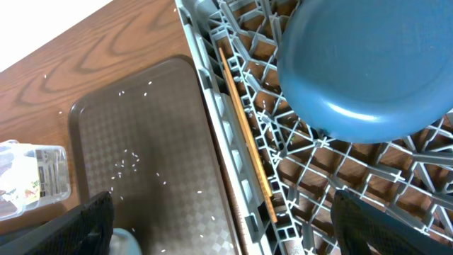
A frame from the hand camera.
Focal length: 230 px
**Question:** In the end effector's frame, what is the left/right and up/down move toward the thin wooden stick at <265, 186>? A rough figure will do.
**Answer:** 6cm to the right, 14cm down

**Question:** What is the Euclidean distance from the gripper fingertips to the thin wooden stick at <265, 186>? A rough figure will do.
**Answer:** 24cm

